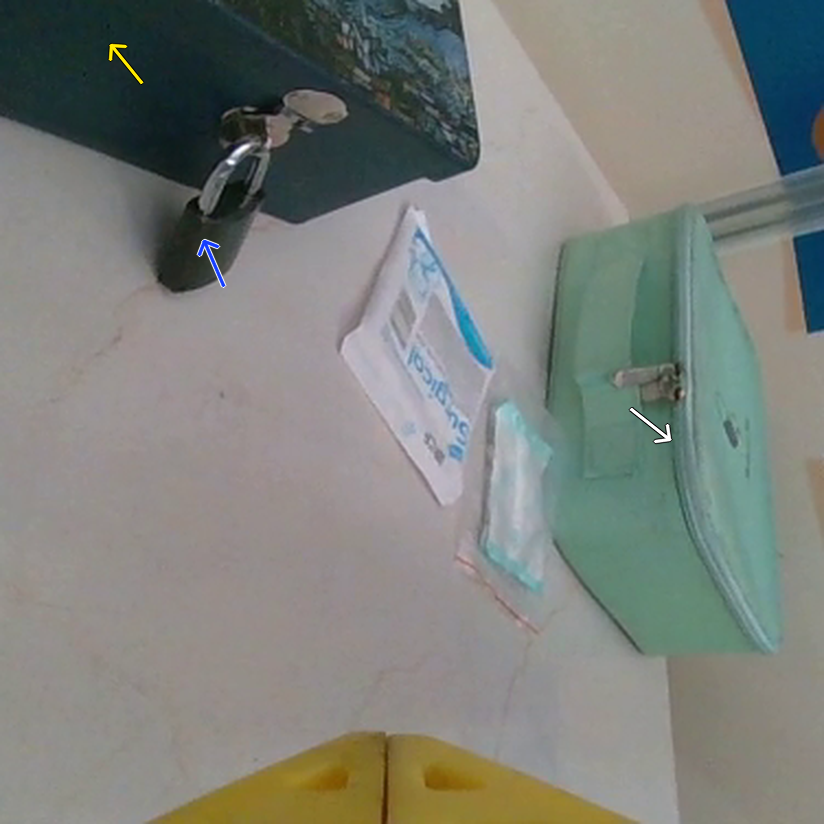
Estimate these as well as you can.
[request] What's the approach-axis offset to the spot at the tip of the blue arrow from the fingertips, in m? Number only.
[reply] 0.183
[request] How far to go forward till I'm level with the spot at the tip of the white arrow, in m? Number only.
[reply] 0.354
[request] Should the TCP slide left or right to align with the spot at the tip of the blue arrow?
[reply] left
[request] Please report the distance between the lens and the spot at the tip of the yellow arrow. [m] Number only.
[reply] 0.193
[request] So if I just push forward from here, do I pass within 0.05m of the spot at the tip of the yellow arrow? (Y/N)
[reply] N
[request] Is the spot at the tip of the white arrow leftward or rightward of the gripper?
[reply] right
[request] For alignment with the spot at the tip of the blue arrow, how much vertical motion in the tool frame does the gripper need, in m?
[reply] up by 0.020
